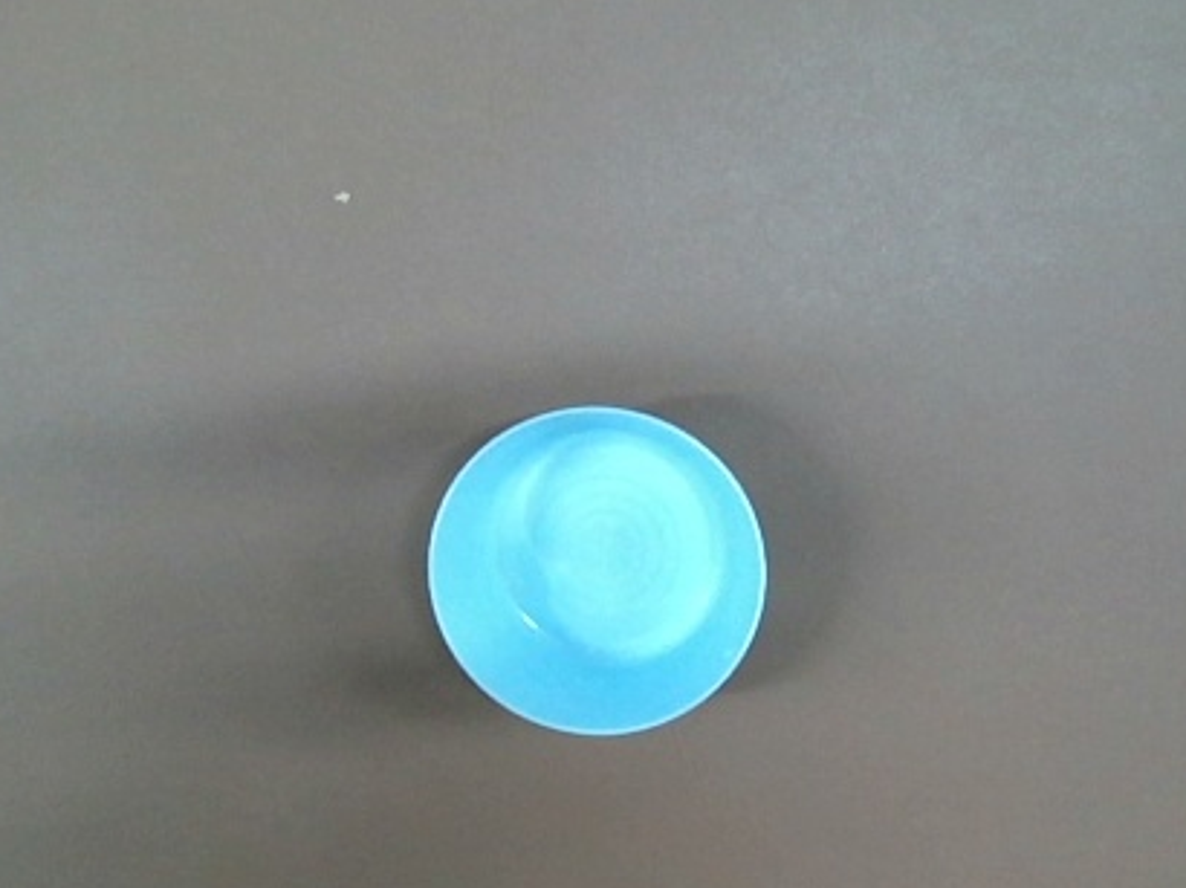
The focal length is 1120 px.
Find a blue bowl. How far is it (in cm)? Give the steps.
Pixel: (594, 539)
Endpoints: (429, 571), (765, 571)
Apparent span = 765 - 429 = 336 px
Actual span ≈ 12.2 cm
Depth = focal length × actual span / apparent span = 1120 × 12.2 / 336 = 40.7 cm
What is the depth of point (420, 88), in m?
0.404
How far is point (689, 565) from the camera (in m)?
0.438
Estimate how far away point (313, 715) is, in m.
0.462
